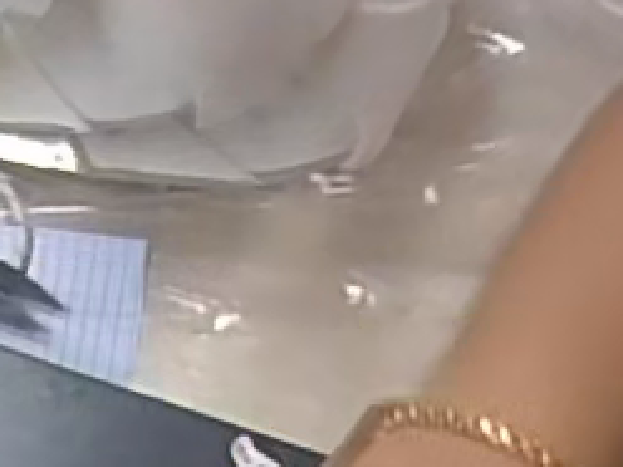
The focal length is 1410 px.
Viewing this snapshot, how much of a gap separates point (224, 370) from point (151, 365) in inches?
0.99

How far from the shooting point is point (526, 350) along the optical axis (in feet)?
1.153

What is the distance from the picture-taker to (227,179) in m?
0.522

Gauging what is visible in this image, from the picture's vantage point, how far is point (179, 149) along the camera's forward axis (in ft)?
1.679

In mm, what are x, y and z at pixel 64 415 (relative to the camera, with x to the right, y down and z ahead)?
(-78, 58, 443)

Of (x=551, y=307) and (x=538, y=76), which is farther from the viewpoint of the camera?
(x=538, y=76)

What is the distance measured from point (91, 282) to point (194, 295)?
0.121ft

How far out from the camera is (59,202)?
513mm

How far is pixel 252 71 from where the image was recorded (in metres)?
0.482

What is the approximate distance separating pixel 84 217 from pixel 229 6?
10.3 centimetres

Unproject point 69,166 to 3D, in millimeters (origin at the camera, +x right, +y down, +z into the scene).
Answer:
(-92, -25, 530)

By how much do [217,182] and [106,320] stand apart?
69 mm

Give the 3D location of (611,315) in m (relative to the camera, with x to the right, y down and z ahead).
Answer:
(0.070, 0.019, 0.354)

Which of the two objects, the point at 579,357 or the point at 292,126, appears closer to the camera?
the point at 579,357

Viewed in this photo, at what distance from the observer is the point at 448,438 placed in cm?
32.3

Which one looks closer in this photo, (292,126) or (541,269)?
(541,269)

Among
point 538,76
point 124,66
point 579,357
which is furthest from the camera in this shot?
point 538,76

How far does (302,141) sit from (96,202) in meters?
0.078

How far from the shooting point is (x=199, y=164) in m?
0.518

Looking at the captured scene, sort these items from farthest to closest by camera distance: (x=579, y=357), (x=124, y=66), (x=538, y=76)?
1. (x=538, y=76)
2. (x=124, y=66)
3. (x=579, y=357)

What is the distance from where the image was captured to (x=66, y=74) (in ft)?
1.583

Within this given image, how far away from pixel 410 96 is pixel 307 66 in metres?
0.067

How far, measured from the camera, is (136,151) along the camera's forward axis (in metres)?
0.511
